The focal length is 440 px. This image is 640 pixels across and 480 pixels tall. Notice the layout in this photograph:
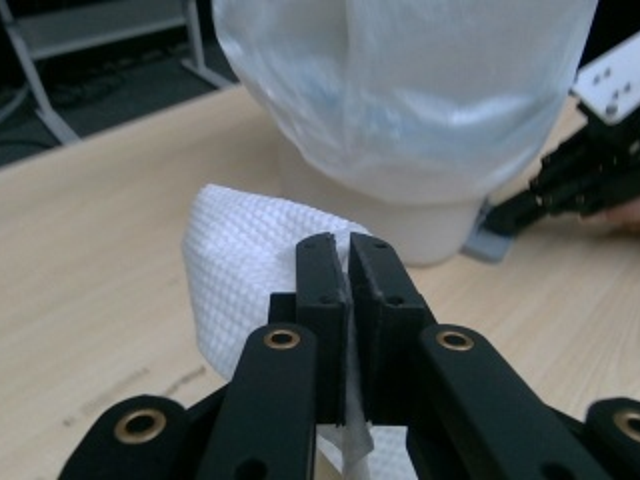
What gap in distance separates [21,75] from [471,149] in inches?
90.42

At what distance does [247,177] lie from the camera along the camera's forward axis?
0.445m

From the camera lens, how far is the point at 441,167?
0.266 meters

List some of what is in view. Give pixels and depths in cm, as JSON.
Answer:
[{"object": "towel", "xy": [249, 261], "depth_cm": 13.7}, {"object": "pedal", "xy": [483, 245], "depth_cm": 37.1}]

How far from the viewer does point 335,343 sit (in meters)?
0.080

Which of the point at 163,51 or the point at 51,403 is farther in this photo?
the point at 163,51

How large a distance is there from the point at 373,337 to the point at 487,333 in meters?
0.270

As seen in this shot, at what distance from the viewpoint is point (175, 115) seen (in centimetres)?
53.4

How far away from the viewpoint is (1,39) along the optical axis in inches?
70.05

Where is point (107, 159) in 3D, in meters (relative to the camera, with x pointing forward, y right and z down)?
(0.460, -0.231, -0.088)

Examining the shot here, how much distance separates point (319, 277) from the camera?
0.295 ft

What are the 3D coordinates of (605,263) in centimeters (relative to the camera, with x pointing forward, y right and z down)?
(37.8, 24.2, 2.0)

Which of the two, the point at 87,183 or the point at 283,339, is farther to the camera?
the point at 87,183

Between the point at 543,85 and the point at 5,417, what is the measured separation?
37.9 centimetres

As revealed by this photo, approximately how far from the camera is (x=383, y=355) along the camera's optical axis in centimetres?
7.9

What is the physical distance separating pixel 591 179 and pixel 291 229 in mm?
286

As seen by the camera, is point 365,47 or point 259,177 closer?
point 365,47

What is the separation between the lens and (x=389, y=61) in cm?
22.9
